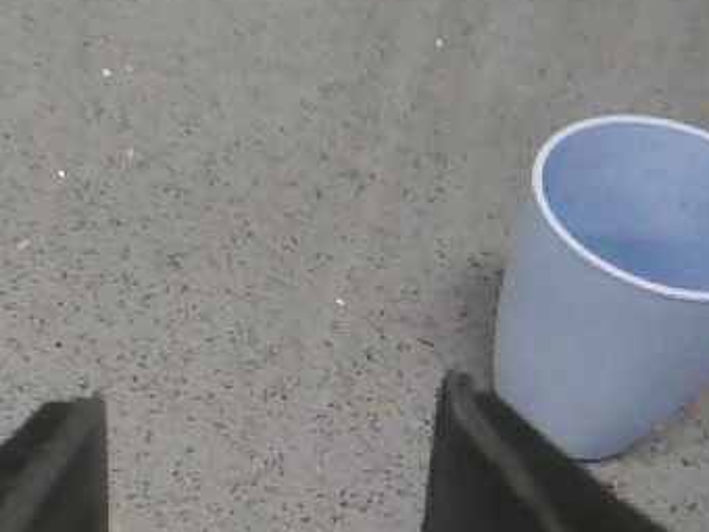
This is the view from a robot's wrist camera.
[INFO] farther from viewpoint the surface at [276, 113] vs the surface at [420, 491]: the surface at [276, 113]
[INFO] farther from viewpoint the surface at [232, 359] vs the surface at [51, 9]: the surface at [51, 9]
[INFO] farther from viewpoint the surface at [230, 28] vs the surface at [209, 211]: the surface at [230, 28]
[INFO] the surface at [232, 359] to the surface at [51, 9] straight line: 24.0 centimetres
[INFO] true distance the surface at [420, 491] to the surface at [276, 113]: 20.3 centimetres
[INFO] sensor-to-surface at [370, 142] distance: 47.4 centimetres
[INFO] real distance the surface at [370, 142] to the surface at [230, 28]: 10.9 centimetres
